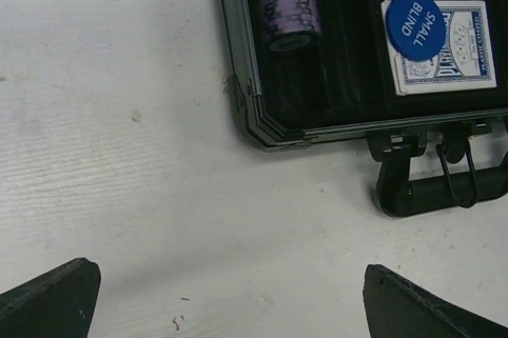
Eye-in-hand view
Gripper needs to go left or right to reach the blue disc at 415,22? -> right
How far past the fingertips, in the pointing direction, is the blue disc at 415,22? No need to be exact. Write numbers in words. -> twenty-two centimetres
